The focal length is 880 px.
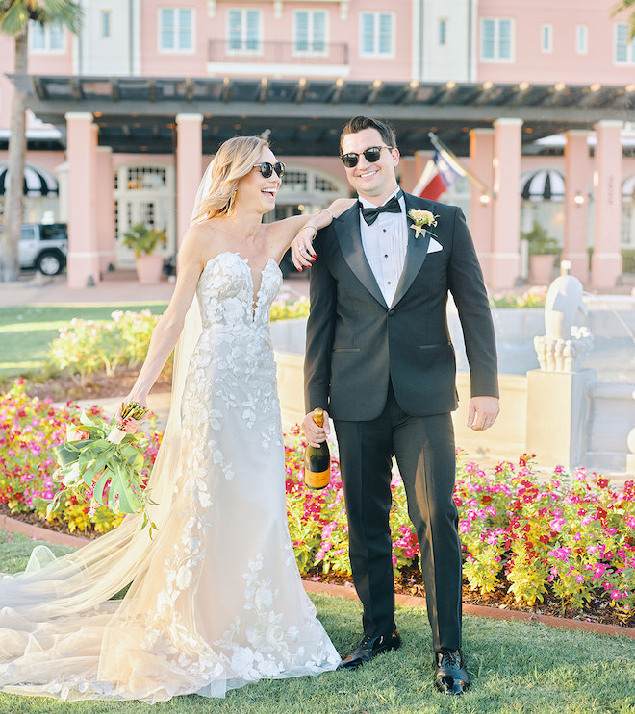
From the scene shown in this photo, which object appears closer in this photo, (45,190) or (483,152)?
(483,152)

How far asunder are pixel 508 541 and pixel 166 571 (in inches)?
67.0

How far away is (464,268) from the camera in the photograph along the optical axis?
3387 mm

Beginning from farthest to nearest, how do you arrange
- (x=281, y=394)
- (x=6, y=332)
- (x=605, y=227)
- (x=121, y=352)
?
1. (x=605, y=227)
2. (x=6, y=332)
3. (x=121, y=352)
4. (x=281, y=394)

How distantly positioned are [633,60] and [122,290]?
21.6m

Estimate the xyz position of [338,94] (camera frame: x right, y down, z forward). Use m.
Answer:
(0.51, -6.44, 21.52)

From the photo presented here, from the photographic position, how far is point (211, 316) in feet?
12.0

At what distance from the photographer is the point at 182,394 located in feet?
12.4

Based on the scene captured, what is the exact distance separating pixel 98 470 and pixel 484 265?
2370 cm

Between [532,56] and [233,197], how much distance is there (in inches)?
1212

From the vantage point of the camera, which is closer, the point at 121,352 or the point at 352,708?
the point at 352,708

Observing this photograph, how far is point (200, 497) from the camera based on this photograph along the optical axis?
3641 mm

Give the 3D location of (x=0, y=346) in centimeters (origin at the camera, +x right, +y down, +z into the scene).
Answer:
(-496, -17, 1373)

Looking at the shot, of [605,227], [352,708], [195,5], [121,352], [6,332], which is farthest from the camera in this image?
[195,5]

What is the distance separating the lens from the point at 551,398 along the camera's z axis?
21.5 ft

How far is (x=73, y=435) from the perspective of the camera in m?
3.60

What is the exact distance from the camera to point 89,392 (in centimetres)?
984

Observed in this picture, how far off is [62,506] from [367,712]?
2.94 metres

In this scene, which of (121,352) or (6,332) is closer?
(121,352)

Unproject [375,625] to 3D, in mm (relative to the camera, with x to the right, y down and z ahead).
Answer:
(242, 1116, 3646)

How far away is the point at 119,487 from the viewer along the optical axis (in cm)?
350

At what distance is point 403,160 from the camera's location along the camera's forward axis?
31.4 meters

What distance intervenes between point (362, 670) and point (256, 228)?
1874mm
